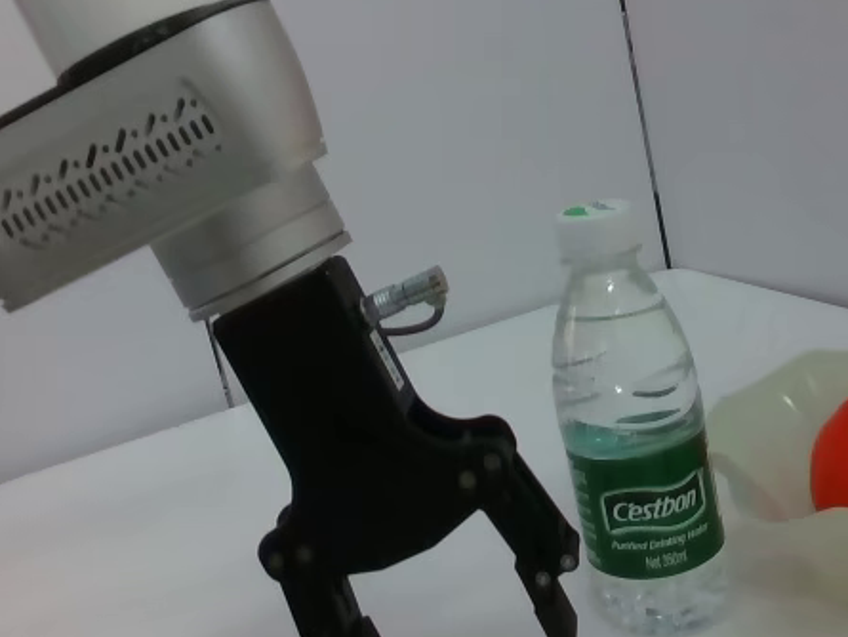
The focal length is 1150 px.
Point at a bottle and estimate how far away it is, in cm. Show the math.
Location: (639, 468)
Endpoints: (590, 204), (672, 631)
Size in the image = √((672 - 590)² + (631 - 204)²) = 435 px
Physical size ≈ 17.8 cm
Distance = focal length · physical size / size in the image = 1150 · 17.8 / 435 = 47.1 cm
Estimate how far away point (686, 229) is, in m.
0.998
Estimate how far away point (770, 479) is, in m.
0.538
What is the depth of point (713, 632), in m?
0.474
